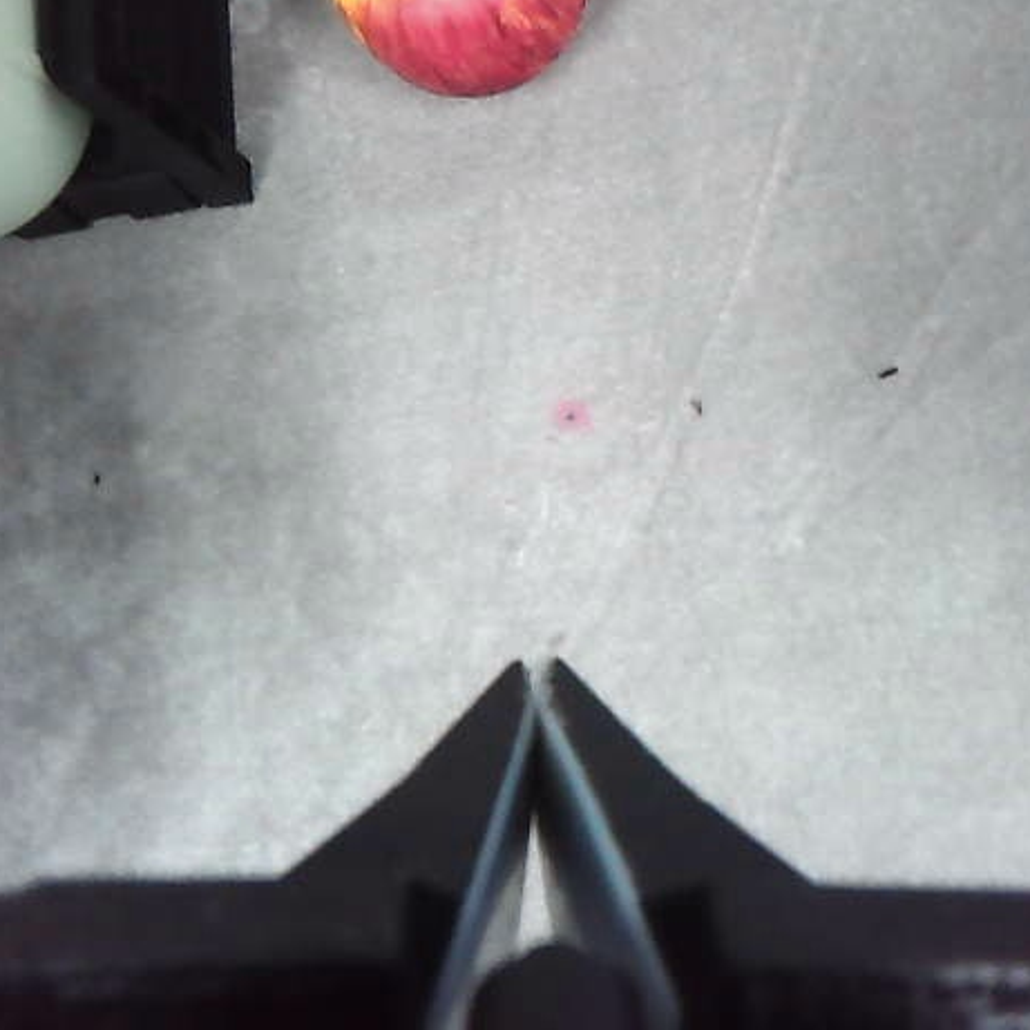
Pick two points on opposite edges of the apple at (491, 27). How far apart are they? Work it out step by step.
Real span ≈ 6.2 cm
Edge pixels: (349, 27), (577, 27)
Span in the image = 577 - 349 = 228 px
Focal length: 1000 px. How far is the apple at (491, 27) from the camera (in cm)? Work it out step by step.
Distance from the camera = focal length × real span / span in the image = 1000 × 6.2 / 228 = 27.2 cm
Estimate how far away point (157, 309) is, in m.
0.33
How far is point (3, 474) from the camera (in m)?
0.34
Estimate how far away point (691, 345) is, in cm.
29.3
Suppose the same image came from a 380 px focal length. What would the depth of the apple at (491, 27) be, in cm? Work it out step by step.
Distance from the camera = focal length × real span / span in the image = 380 × 6.2 / 228 = 10.3 cm
